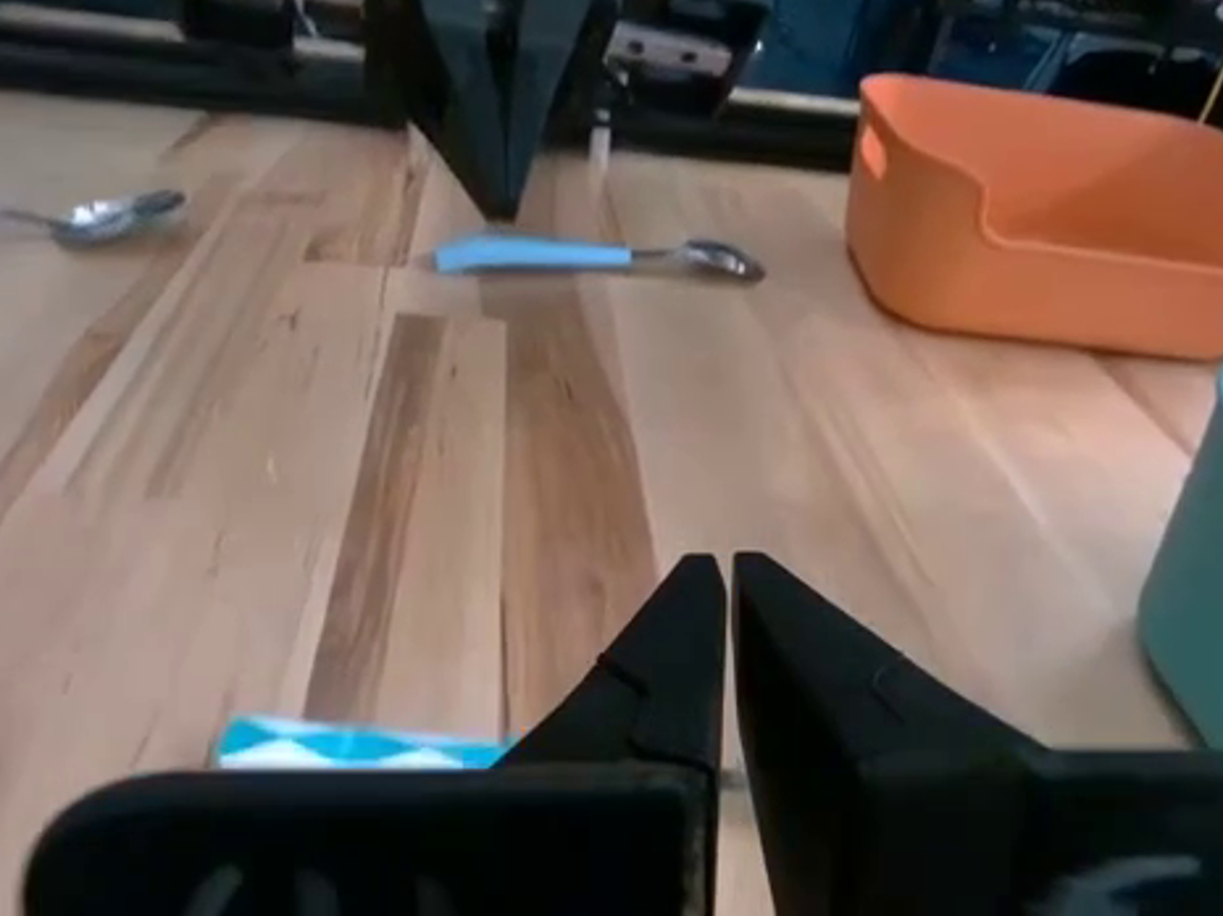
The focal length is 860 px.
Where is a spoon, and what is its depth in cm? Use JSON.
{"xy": [482, 254], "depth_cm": 37.7}
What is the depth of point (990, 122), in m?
0.45
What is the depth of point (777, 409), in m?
0.32
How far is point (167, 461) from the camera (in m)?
0.25
